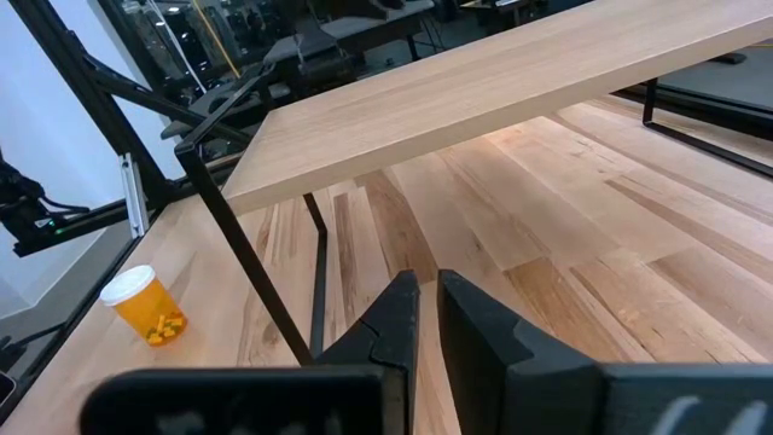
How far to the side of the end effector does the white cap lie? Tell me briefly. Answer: Looks like 0.240 m to the left.
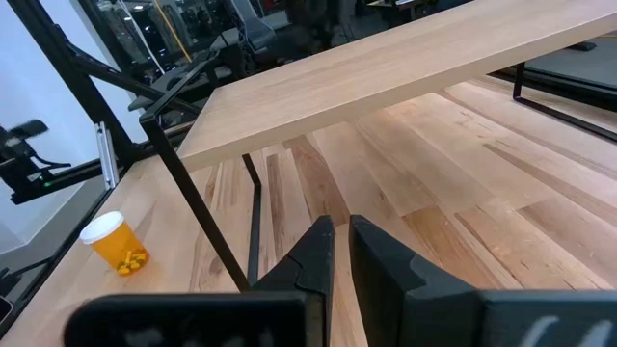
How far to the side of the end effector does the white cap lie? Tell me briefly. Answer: Looks like 0.242 m to the left.
